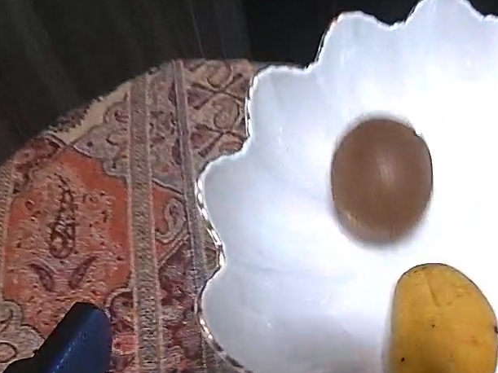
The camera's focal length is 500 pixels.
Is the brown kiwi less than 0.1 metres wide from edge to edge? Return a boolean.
True
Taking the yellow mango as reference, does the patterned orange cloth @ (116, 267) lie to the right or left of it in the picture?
Left.
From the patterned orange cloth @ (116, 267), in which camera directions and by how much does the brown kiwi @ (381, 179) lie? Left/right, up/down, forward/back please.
0.143 metres to the right, 0.052 metres up and 0.039 metres back.
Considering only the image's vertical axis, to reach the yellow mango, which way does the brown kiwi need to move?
Down.
